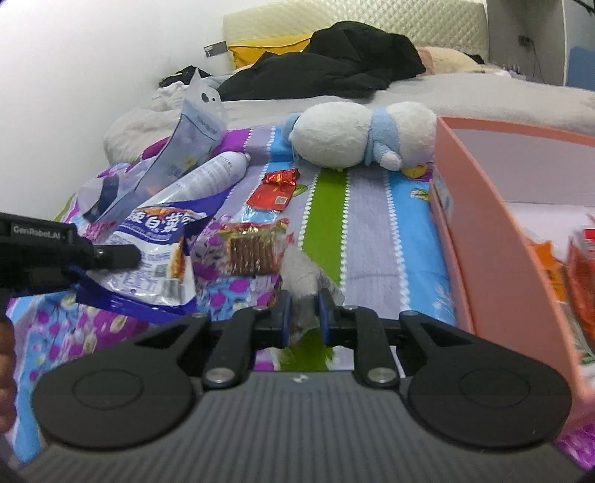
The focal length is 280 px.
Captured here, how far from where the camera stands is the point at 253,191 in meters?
0.42

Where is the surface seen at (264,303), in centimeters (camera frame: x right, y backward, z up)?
(-3.6, -25.8, -7.1)

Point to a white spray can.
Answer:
(212, 175)

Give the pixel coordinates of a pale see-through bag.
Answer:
(193, 138)

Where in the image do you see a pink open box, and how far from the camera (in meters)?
(483, 223), 0.157 meters

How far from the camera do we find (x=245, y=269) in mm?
296

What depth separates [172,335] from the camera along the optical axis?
0.07m

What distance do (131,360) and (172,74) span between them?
7.169ft

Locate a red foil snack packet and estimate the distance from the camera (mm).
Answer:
(277, 190), 397 mm

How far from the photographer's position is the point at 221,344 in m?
0.07

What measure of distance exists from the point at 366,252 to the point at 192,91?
0.37 meters

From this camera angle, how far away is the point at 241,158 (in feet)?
1.48

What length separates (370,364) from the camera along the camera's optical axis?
6.1 cm

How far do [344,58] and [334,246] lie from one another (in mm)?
676

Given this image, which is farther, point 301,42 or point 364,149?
point 301,42

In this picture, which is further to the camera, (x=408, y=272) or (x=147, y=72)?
(x=147, y=72)

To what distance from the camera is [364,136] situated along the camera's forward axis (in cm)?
36.2

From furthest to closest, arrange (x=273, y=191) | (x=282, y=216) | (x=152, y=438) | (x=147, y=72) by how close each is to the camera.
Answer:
(x=147, y=72) → (x=273, y=191) → (x=282, y=216) → (x=152, y=438)

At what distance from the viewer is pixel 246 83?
67.5 cm

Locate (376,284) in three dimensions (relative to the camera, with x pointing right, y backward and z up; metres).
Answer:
(0.070, -0.249, -0.051)

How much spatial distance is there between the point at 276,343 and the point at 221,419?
4.7 cm
